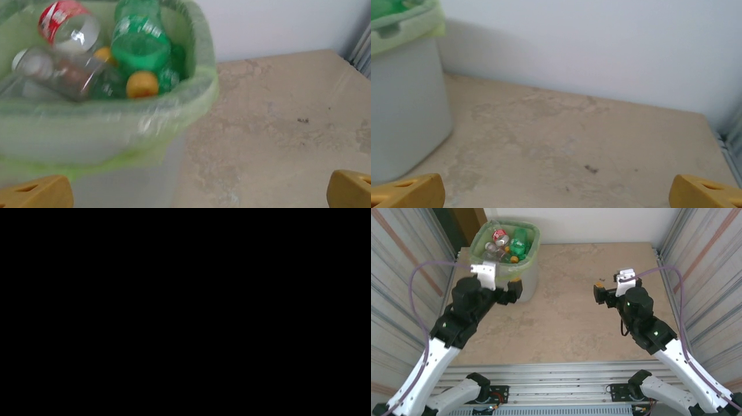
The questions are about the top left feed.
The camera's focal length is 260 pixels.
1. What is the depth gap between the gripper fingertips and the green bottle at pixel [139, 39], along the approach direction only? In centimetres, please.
19.5
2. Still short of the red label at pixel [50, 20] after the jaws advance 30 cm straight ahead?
no
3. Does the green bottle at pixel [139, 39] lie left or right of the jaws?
left
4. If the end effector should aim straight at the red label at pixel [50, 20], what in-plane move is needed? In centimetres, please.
16.5 left and 1.7 up
